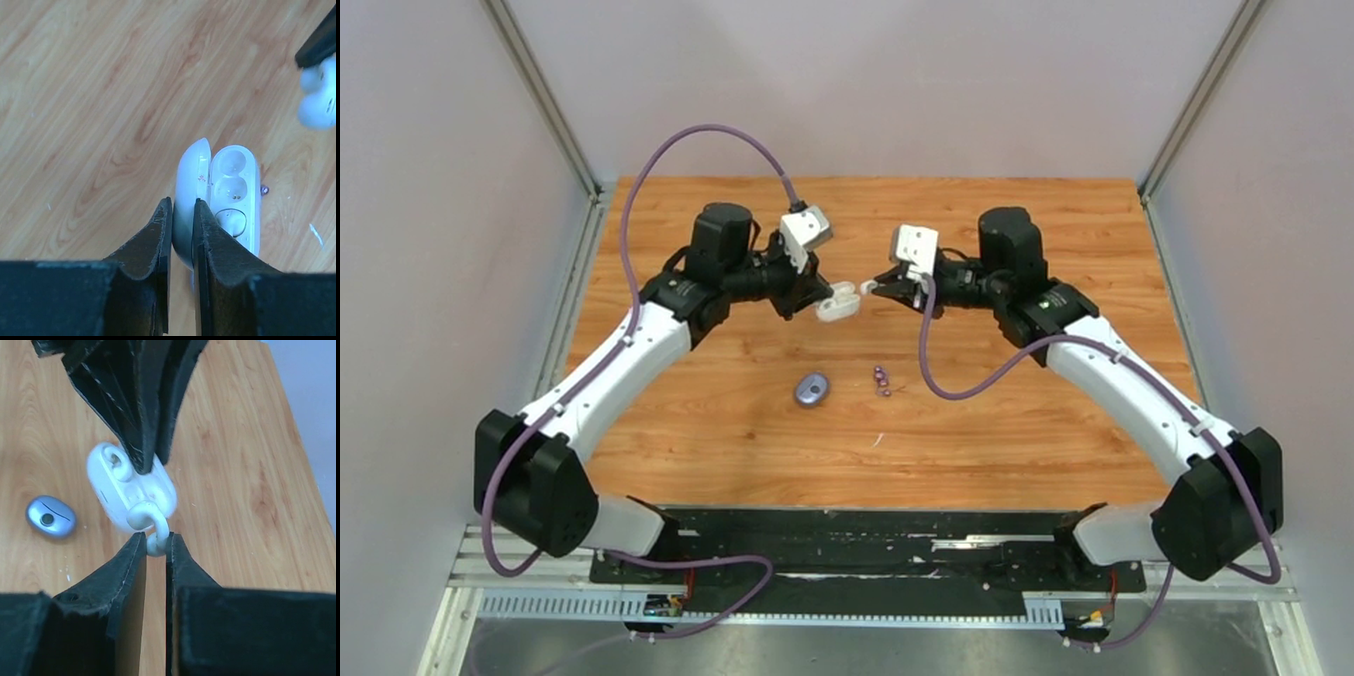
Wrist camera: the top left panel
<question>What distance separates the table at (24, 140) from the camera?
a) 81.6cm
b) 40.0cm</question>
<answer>b</answer>
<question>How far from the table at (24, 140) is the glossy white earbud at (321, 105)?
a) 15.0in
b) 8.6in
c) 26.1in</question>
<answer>a</answer>
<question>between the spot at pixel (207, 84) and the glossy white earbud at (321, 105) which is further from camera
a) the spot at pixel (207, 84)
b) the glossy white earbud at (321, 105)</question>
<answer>a</answer>
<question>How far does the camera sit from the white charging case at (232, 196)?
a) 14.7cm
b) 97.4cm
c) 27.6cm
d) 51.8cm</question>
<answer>a</answer>
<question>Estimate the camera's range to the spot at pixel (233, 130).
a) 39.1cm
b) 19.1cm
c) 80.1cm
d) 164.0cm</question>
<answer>a</answer>
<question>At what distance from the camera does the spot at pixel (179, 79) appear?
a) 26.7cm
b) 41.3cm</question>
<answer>b</answer>
